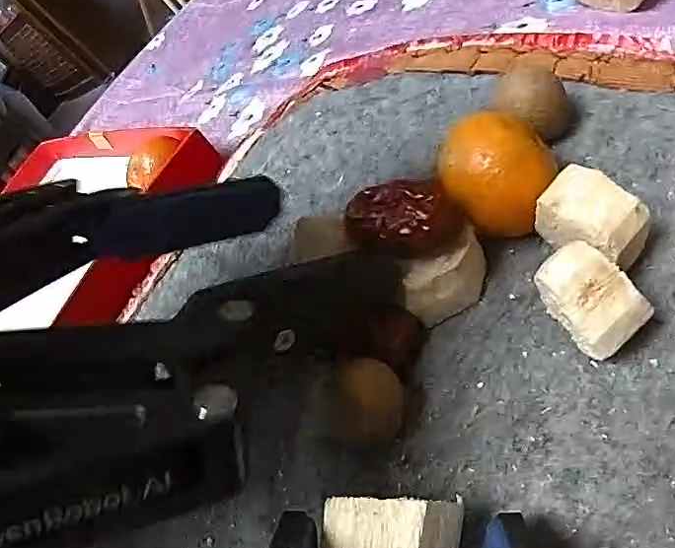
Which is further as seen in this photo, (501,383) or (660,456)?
(501,383)

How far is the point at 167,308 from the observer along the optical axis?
23.4cm

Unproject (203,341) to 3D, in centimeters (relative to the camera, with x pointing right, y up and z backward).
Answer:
(-2.5, -1.2, -11.0)

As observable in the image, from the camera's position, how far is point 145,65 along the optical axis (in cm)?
47.9

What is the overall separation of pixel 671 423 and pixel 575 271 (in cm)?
3.8

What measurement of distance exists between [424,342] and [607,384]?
5.1cm

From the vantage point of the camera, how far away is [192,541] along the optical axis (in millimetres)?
162

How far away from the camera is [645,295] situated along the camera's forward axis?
0.424 ft

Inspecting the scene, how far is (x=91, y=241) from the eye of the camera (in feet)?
0.53

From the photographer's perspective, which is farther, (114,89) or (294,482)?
(114,89)

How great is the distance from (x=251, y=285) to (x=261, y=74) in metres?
0.24

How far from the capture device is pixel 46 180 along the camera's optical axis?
0.45 metres

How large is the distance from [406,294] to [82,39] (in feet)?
13.63

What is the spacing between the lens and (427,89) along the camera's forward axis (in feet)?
0.70

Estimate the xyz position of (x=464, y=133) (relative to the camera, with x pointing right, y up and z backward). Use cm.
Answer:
(3.2, 3.7, -15.1)

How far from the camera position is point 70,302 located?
23.7 centimetres

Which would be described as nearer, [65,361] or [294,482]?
[65,361]

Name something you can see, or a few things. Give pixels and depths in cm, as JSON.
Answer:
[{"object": "cut pale chunk", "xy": [394, 539], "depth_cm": 10.6}]
